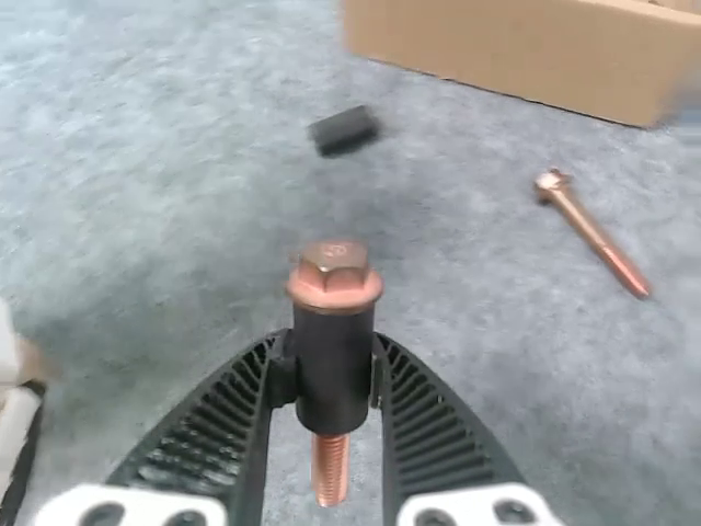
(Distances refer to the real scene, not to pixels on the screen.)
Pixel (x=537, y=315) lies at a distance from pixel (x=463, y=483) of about 0.17 m.
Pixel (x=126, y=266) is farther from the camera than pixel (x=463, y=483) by 0.17 m.
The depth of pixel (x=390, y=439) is 0.09 m.
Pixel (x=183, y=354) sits 0.23 m from the camera.
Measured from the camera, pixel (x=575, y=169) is 0.27 m away.
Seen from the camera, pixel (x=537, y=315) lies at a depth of 0.23 m.
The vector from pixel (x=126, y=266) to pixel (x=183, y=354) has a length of 0.06 m.
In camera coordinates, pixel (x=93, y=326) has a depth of 0.24 m.
